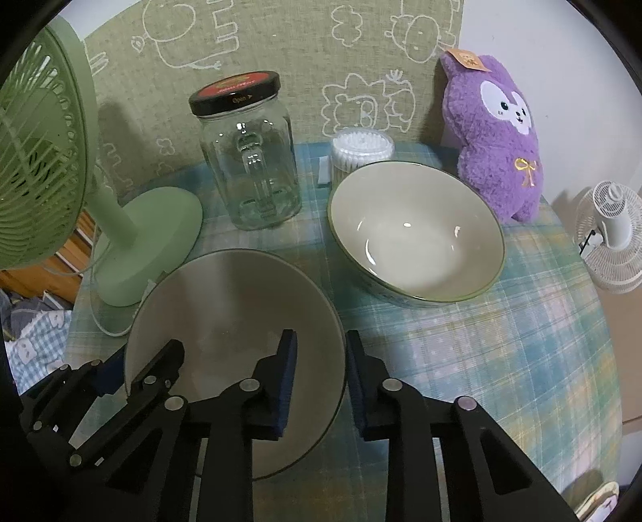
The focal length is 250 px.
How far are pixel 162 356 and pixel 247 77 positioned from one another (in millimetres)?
205

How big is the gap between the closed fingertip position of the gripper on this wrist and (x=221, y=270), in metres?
0.074

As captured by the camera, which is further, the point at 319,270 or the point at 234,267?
the point at 319,270

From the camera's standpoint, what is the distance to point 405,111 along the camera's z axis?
0.858 feet

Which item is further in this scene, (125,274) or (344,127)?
(344,127)

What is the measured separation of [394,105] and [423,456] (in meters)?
0.344

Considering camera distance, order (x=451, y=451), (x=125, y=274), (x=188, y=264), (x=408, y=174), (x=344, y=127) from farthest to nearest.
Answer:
(x=344, y=127)
(x=125, y=274)
(x=408, y=174)
(x=188, y=264)
(x=451, y=451)

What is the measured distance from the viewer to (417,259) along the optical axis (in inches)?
7.70

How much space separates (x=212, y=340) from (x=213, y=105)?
16.2cm

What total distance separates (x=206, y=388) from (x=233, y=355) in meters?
0.031

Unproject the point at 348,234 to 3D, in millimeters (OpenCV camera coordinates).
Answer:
(19, -27, 163)

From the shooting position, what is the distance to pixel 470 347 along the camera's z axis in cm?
16.7

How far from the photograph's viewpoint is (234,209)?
0.212 metres

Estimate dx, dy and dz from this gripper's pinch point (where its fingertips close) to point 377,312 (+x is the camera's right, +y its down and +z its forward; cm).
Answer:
(4.4, -0.7, 5.9)

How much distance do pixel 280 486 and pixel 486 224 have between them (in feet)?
0.780

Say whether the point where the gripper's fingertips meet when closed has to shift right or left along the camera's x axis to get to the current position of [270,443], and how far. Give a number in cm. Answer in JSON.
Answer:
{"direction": "left", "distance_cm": 2.8}

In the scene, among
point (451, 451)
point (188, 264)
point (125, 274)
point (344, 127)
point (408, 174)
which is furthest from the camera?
point (344, 127)

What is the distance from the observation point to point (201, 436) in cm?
6.2

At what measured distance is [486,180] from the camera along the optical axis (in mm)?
203

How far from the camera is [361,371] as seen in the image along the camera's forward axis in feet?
0.282

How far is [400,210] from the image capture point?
0.189 meters

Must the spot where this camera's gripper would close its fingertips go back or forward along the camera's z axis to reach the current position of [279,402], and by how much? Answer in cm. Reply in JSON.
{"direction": "back", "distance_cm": 5.8}

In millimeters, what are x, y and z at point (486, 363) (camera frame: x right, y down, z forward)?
(136, 71, 158)

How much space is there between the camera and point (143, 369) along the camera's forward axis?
0.330 feet

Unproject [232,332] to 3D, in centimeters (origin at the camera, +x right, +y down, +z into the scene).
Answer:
(-5.9, 3.9, 15.8)

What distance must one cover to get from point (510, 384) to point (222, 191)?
11.85 inches

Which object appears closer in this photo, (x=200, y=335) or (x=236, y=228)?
(x=200, y=335)
